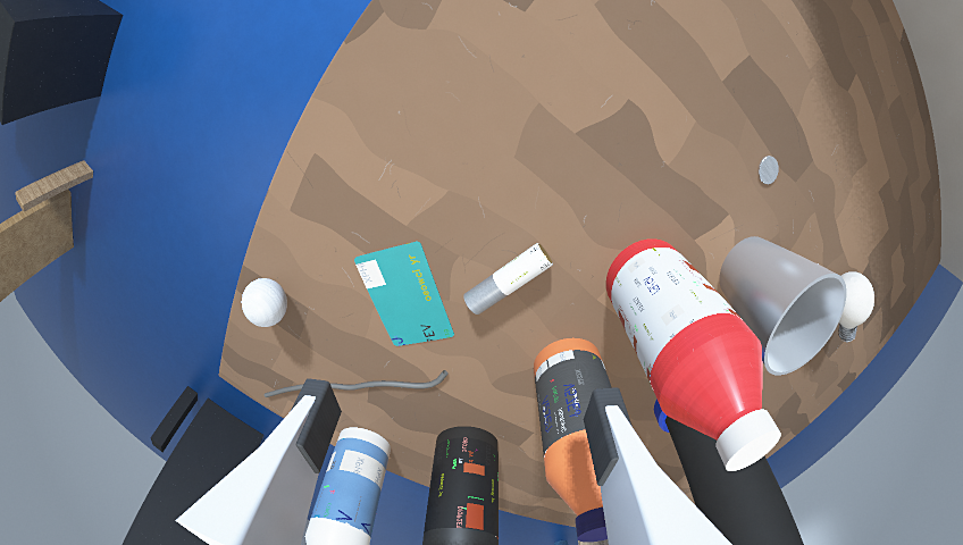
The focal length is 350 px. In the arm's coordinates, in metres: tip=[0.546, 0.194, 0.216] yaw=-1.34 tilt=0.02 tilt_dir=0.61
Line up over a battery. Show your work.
Battery: at (508, 278)
Where the gripper would land: (474, 255)
Error right in the picture ≈ 0.024 m
Error up in the picture ≈ -0.008 m
Picture right, in the arm's axes = (cos(yaw), sin(yaw)) = (cos(-1.34), sin(-1.34)) = (0.229, -0.973)
Picture up, in the arm's axes = (-sin(yaw), cos(yaw)) = (0.973, 0.229)
Move = error right × picture right + error up × picture up = 0.024 × (0.229, -0.973) + (-0.008) × (0.973, 0.229) = (-0.002, -0.025) m
Goal = tip + move = (0.546, 0.194) + (-0.002, -0.025) = (0.544, 0.169) m
Length of the move = √((-0.002)² + (-0.025)²) = 0.025 m
Lined up already (within 0.02 m)? 0.025 ≥ 0.02, so no
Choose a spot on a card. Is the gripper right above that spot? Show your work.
Card: at (404, 294)
Where the gripper would land: (474, 255)
Error right in the picture ≈ -0.052 m
Error up in the picture ≈ -0.033 m
Picture right, in the arm's axes = (cos(yaw), sin(yaw)) = (cos(-1.34), sin(-1.34)) = (0.229, -0.973)
Picture up, in the arm's axes = (-sin(yaw), cos(yaw)) = (0.973, 0.229)
Move = error right × picture right + error up × picture up = -0.052 × (0.229, -0.973) + (-0.033) × (0.973, 0.229) = (-0.044, 0.043) m
Goal = tip + move = (0.546, 0.194) + (-0.044, 0.043) = (0.502, 0.237) m
Length of the move = √((-0.044)² + 0.043²) = 0.062 m
Lined up (within 0.02 m)? 0.062 ≥ 0.02, so no
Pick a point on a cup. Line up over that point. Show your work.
Cup: at (770, 293)
Where the gripper would land: (474, 255)
Error right in the picture ≈ 0.198 m
Error up in the picture ≈ 0.012 m, ignoring height (the point only appears below the landing spot because of the viewpoint)
Picture right, in the arm's axes = (cos(yaw), sin(yaw)) = (cos(-1.34), sin(-1.34)) = (0.229, -0.973)
Picture up, in the arm's axes = (-sin(yaw), cos(yaw)) = (0.973, 0.229)
Move = error right × picture right + error up × picture up = 0.198 × (0.229, -0.973) + 0.012 × (0.973, 0.229) = (0.057, -0.190) m
Goal = tip + move = (0.546, 0.194) + (0.057, -0.190) = (0.603, 0.004) m
Length of the move = √(0.057² + (-0.190)²) = 0.198 m
Lined up already (within 0.02 m)? 0.198 ≥ 0.02, so no
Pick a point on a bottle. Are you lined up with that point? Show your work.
Bottle: at (564, 430)
Where the gripper would land: (474, 255)
Error right in the picture ≈ 0.062 m
Error up in the picture ≈ -0.079 m
Picture right, in the arm's axes = (cos(yaw), sin(yaw)) = (cos(-1.34), sin(-1.34)) = (0.229, -0.973)
Picture up, in the arm's axes = (-sin(yaw), cos(yaw)) = (0.973, 0.229)
Move = error right × picture right + error up × picture up = 0.062 × (0.229, -0.973) + (-0.079) × (0.973, 0.229) = (-0.063, -0.078) m
Goal = tip + move = (0.546, 0.194) + (-0.063, -0.078) = (0.483, 0.116) m
Length of the move = √((-0.063)² + (-0.078)²) = 0.100 m
Lined up (within 0.02 m)? 0.100 ≥ 0.02, so no
